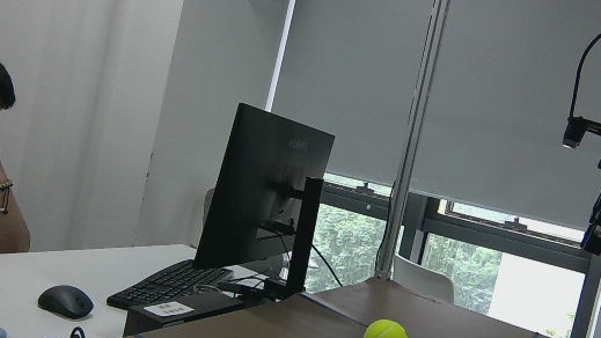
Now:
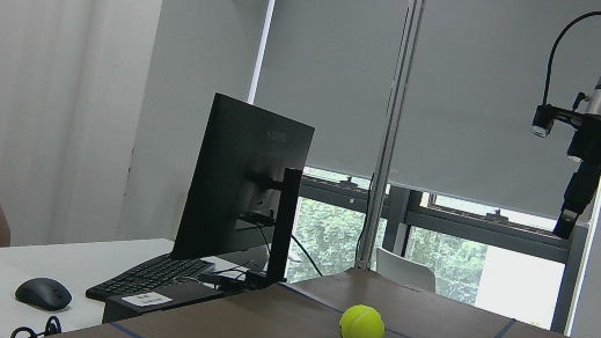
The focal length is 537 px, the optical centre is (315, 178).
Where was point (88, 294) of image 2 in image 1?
[109, 302]
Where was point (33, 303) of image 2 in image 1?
[55, 311]
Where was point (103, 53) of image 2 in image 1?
[123, 59]
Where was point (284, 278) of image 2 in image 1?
[303, 287]
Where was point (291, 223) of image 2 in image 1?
[311, 233]
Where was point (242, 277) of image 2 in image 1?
[261, 285]
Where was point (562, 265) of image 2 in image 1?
[582, 275]
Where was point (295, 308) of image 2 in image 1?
[316, 320]
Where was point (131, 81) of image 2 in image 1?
[150, 87]
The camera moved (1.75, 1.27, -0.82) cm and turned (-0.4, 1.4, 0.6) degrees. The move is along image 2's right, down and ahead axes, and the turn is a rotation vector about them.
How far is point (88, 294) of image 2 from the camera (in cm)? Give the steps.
Match in image 1: (109, 302)
Lens distortion: small
With the camera's turn undone = (109, 302) rotated by (0.4, -1.4, -0.6) degrees = (95, 301)
Parallax in x = 95 − 88 = 7 px, too small to triangulate
Depth ≈ 105.9 cm
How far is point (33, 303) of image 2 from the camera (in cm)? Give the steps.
Match in image 1: (55, 311)
Lens distortion: small
With the camera's turn undone = (55, 311) rotated by (0.4, -1.4, -0.6) degrees = (40, 311)
Parallax in y = 311 − 303 = 8 px, too small to triangulate
Depth ≈ 96.1 cm
